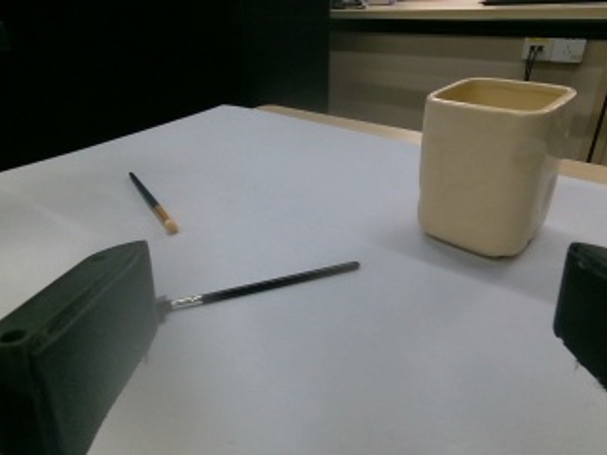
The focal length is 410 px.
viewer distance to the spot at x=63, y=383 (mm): 58
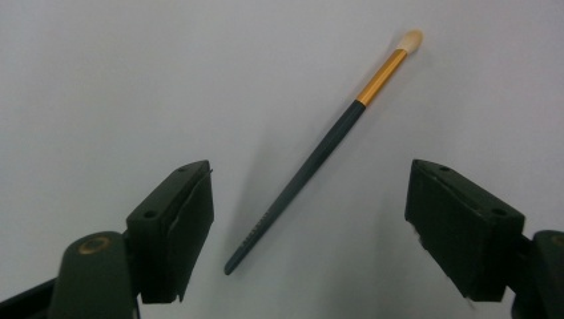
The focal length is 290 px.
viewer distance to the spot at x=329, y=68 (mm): 155
